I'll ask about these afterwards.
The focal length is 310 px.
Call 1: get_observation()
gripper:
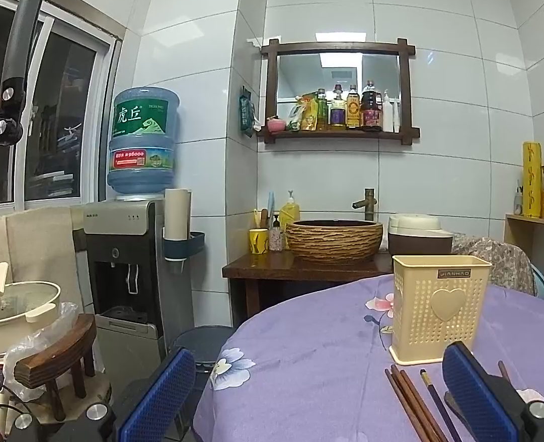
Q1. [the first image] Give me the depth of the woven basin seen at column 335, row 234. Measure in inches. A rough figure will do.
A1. Depth: 41 inches.

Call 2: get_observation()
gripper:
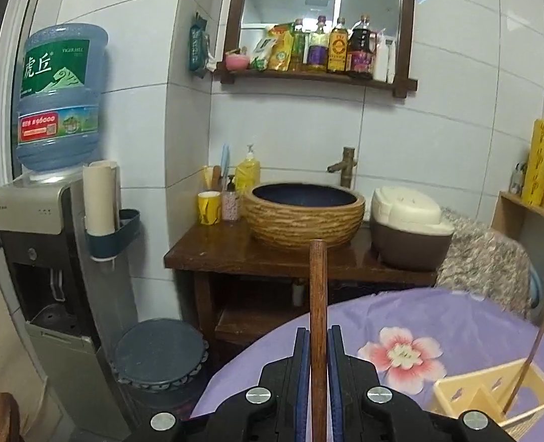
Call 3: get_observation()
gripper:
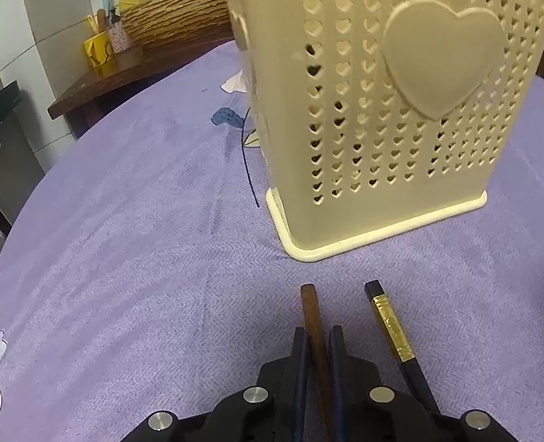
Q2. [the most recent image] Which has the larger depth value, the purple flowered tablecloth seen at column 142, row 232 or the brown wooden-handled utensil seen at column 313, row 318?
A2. The purple flowered tablecloth is the farther one.

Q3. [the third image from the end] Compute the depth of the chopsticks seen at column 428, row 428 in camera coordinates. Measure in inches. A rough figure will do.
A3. 10 inches from the camera.

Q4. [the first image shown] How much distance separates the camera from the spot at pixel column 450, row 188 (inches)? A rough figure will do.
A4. The spot at pixel column 450, row 188 sits about 52 inches away.

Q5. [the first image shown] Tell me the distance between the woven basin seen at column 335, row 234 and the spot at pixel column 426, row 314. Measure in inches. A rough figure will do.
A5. They're about 26 inches apart.

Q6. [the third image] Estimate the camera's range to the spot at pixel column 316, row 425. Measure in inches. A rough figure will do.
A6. It's 4 inches away.

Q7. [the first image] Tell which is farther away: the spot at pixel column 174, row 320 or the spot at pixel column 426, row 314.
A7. The spot at pixel column 174, row 320 sits farther back.

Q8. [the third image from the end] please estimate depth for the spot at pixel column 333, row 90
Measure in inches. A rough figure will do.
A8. The depth is 54 inches.

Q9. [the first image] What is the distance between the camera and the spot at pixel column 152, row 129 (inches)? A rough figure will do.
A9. That's 39 inches.

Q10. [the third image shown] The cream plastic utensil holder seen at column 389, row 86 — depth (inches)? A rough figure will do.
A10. Maybe 4 inches.

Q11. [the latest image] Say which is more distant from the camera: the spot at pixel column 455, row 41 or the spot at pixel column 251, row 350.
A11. The farther one is the spot at pixel column 251, row 350.

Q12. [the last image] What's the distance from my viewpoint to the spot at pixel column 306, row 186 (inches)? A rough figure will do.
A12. I'd estimate 5 inches.

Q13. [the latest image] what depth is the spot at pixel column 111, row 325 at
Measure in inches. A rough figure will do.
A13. Looks like 6 inches.

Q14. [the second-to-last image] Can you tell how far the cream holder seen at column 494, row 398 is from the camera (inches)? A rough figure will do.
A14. The camera is 10 inches from the cream holder seen at column 494, row 398.

